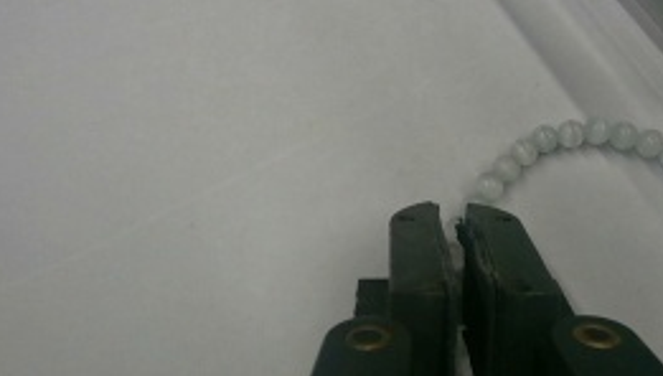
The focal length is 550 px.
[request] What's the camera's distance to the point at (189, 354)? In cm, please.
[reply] 11.2 cm.
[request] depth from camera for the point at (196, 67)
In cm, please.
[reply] 13.9 cm.
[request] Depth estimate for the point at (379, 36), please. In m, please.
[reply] 0.134 m.
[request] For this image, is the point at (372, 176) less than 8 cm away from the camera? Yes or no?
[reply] No.
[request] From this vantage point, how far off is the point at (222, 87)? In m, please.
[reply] 0.135 m.
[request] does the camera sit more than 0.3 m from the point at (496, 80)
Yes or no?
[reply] No.
